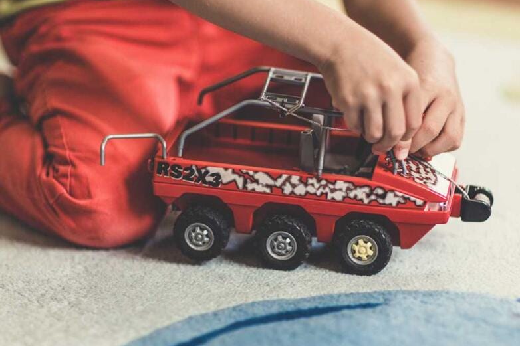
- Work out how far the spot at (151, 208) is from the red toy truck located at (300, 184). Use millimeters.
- 137 mm.
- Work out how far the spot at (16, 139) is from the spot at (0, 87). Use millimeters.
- 108 mm.
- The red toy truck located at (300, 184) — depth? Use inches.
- 33.3 in.
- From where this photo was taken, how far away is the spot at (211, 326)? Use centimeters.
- 79.1 cm.
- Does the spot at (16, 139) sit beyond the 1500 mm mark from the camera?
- No.
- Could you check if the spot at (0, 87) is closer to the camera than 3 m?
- Yes.
